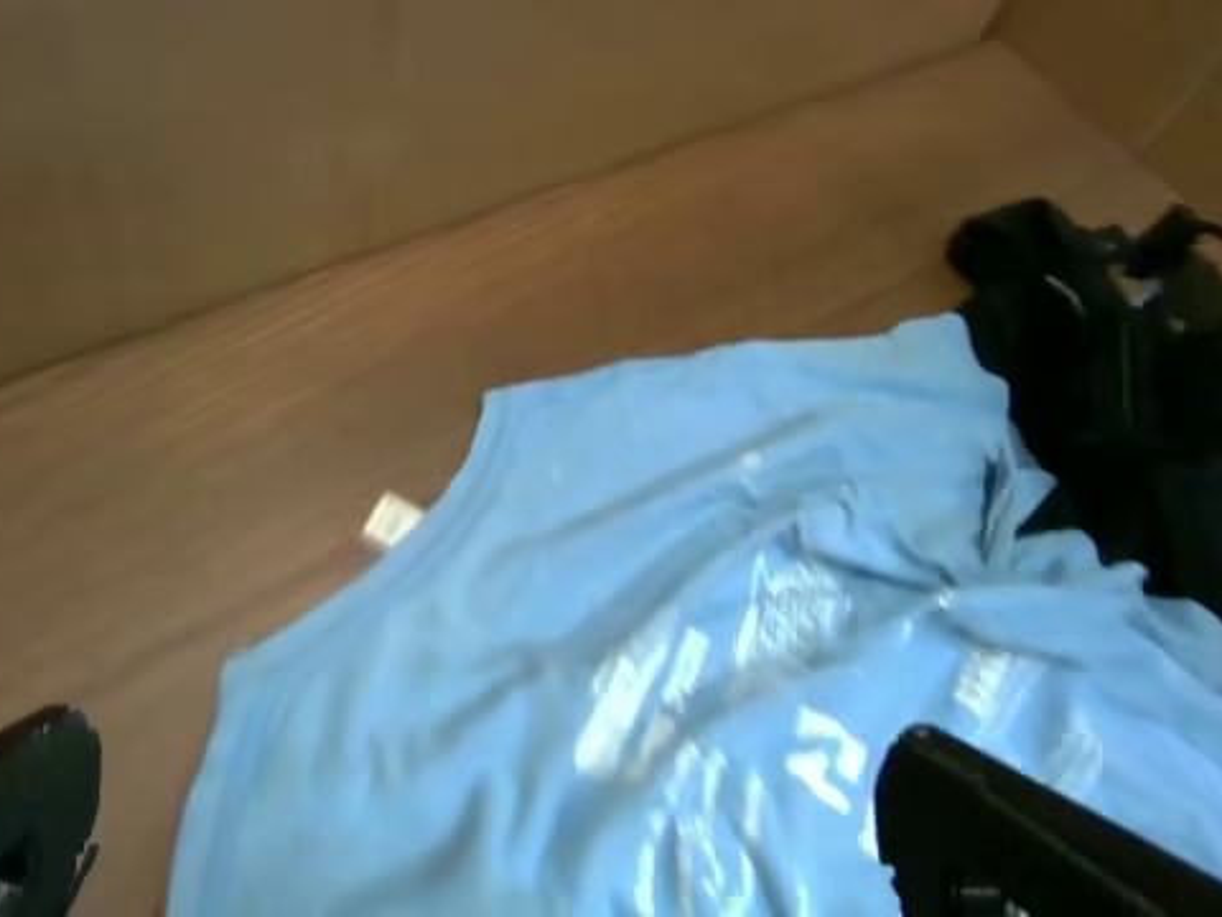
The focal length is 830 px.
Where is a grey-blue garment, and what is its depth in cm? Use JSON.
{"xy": [714, 582], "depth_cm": 44.7}
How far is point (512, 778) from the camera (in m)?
0.382
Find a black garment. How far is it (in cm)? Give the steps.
Pixel: (1157, 385)
Endpoints: (1087, 532), (1213, 273)
Apparent size = √((1213 - 1087)² + (532 - 273)²) = 288 px
Real size ≈ 16.7 cm
Distance from the camera = focal length × real size / apparent size = 830 × 16.7 / 288 = 48.1 cm
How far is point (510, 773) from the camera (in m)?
0.383
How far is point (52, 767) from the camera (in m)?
0.086
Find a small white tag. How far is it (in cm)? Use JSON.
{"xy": [398, 513], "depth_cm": 43.6}
